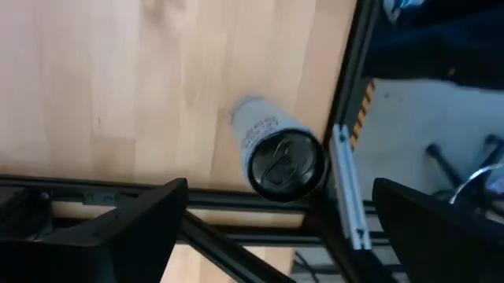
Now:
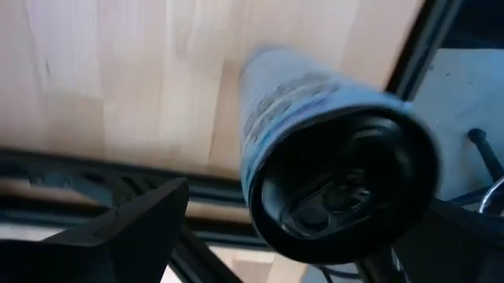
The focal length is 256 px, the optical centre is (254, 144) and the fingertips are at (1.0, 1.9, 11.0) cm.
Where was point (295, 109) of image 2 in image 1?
[261, 133]
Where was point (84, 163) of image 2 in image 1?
[121, 185]
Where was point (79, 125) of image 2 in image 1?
[118, 158]
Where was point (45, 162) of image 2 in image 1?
[94, 186]
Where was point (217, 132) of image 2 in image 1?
[215, 157]
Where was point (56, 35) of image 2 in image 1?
[107, 99]
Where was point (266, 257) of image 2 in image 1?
[259, 251]
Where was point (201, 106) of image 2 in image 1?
[204, 139]
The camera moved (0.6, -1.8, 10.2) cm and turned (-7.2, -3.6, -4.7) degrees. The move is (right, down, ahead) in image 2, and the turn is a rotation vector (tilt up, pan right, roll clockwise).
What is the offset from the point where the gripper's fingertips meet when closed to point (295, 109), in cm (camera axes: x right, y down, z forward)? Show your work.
Match in image 1: (261, 133)
Lens distortion: small, but there's too little parallax to triangulate reliably
Depth ~ 7.5 cm
Right of the camera = (x - centre x) * depth / focal length = (295 - 254) * 7.5 / 256 = 1.2 cm
Down from the camera = (y - centre y) * depth / focal length = (109 - 144) * 7.5 / 256 = -1.0 cm
From the fingertips = (right, down, depth) - fingertips = (1.2, -1.0, 7.5) - (1.0, 1.9, 11.0) = (0.2, -2.9, -3.5) cm
Would the fingertips close on that exact spot? no
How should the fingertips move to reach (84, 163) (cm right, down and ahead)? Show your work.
Match in image 1: (121, 185)
Lens distortion: small
With the camera's turn undone = (121, 185) rotated by (7.2, 3.6, 4.7) degrees = (140, 142)
Shift in x = 140 - 84 = 56 px
Pixels from centre = 140 - 254 = -114 px
Depth = (focal length * move right - pixels from centre * move ahead) / shift = (256 * 0.6 - (-114) * 10.2) / 56 = (153.6 - (-1162.8)) / 56 = 1316.4 / 56 = 23.5 cm
Right of the camera ~ -15.8 cm
Down from the camera ~ 1.8 cm
From the fingertips = (right, down, depth) - fingertips = (-15.8, 1.8, 23.5) - (1.0, 1.9, 11.0) = (-16.8, -0.1, 12.5) cm
Would the fingertips close on that exact spot? no
